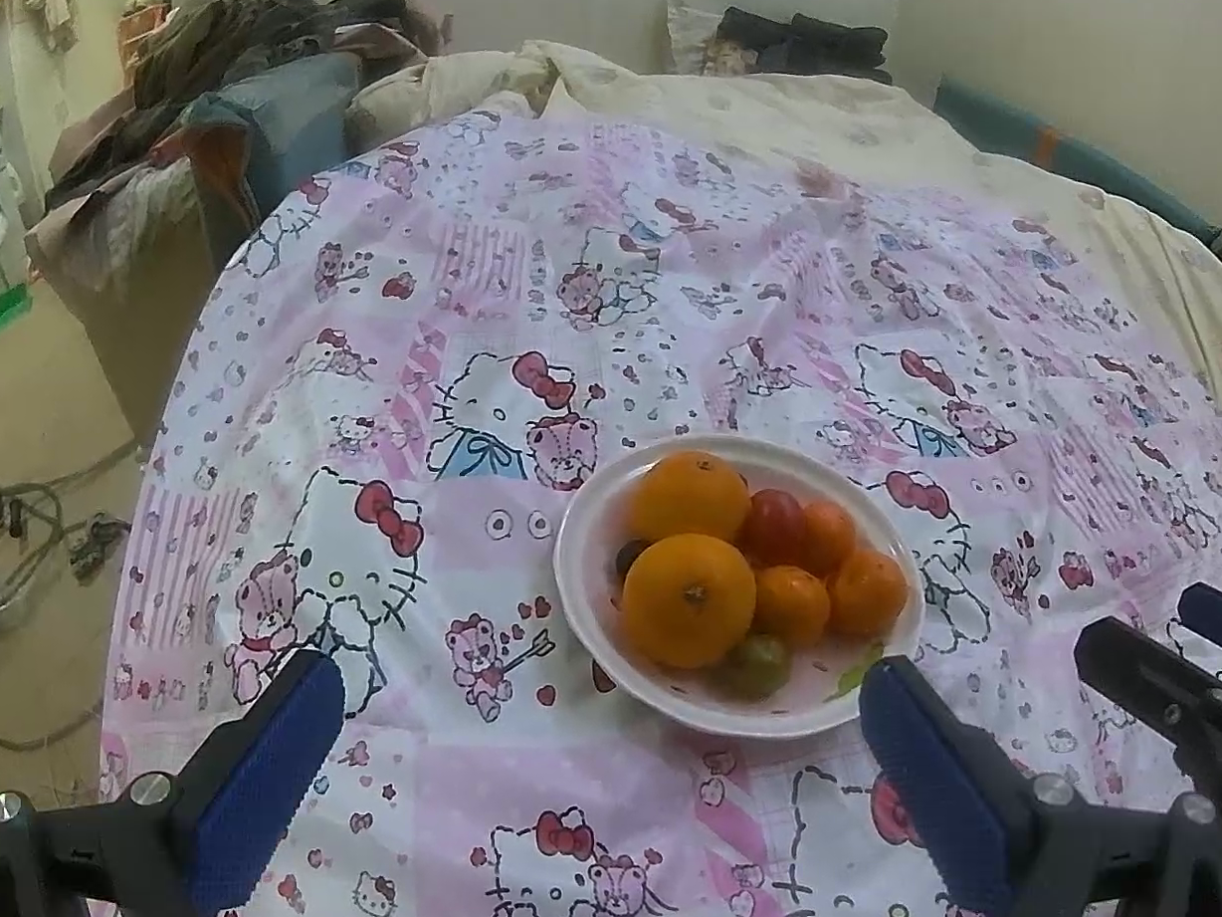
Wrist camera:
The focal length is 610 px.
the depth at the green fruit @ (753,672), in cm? About 26.6 cm
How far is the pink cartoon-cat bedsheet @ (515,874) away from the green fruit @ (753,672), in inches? About 5.4 in
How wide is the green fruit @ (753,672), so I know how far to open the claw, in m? About 0.034 m
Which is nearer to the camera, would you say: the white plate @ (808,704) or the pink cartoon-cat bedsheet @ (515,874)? The pink cartoon-cat bedsheet
